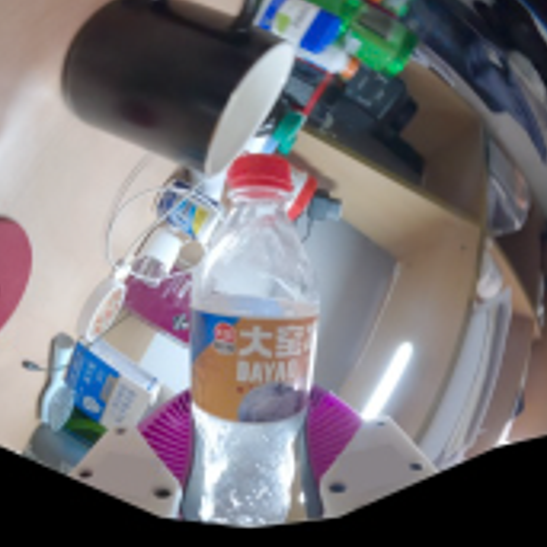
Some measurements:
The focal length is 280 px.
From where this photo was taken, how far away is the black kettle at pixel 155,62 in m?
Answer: 0.084 m
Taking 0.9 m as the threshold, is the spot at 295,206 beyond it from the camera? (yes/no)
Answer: no
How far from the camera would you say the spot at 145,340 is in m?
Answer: 0.461 m
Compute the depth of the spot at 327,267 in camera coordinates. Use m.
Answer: 0.727 m
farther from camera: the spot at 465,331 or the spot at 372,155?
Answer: the spot at 372,155
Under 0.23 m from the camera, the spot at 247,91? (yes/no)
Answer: yes
